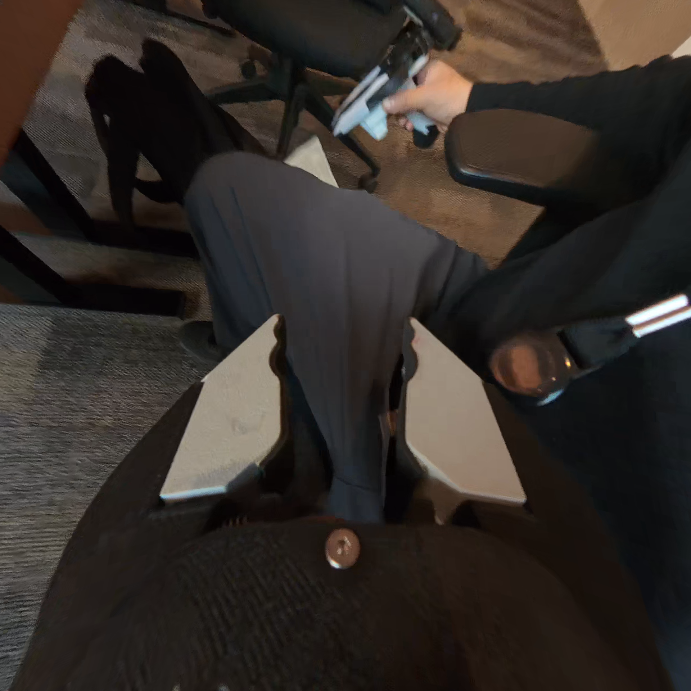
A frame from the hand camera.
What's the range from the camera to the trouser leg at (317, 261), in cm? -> 23.1 cm.
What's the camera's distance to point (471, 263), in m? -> Its depth is about 0.262 m.
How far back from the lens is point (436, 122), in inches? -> 16.2 in, roughly.
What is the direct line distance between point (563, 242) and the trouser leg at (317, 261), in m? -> Around 0.168 m, point to point.
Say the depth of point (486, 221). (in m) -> Its depth is about 1.208 m.
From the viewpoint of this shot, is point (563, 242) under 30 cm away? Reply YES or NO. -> YES.
